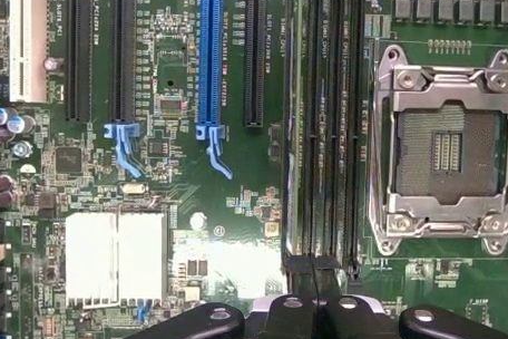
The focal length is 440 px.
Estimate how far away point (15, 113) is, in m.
0.202
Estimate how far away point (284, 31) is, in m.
0.211
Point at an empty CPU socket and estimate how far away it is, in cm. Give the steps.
Location: (450, 145)
Endpoints: (449, 236), (451, 67)
Size in the image = √((451 − 449)² + (236 − 67)²) = 169 px
Physical size ≈ 8.3 cm
Depth = focal length × physical size / size in the image = 440 × 8.3 / 169 = 21.6 cm
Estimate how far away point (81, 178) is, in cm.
20.8
